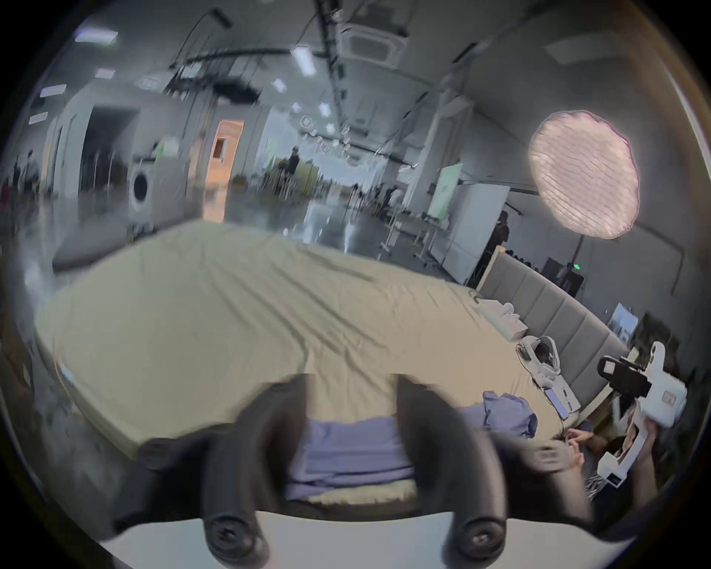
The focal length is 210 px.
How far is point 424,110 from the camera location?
5.319m

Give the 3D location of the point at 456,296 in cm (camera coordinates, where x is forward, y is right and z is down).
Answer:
(115.0, 59.3, 6.5)

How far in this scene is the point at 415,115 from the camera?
5536 millimetres

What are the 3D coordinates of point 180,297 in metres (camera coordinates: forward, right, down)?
(0.432, -0.463, 0.032)

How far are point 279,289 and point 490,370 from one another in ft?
2.489

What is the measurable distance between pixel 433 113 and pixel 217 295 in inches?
318.50

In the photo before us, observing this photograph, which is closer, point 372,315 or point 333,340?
point 333,340

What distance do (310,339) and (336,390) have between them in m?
0.146

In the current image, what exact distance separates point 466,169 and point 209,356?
7.824 meters

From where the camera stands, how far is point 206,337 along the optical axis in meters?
0.369

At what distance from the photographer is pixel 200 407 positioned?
241 mm

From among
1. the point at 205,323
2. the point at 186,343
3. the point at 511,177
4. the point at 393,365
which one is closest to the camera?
the point at 186,343

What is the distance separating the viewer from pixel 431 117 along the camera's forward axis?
5.387 metres

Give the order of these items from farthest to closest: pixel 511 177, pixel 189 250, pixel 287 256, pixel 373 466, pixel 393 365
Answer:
1. pixel 511 177
2. pixel 287 256
3. pixel 189 250
4. pixel 393 365
5. pixel 373 466

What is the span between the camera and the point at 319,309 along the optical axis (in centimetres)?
61.2

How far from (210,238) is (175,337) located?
2.111ft

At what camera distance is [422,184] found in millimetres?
5619

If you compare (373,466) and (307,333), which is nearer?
(373,466)

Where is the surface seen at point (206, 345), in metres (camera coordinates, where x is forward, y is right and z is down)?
(0.353, -0.308, 0.124)

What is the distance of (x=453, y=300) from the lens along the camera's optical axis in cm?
107.1

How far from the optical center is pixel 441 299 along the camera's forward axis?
1.029 metres

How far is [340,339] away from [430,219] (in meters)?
3.833
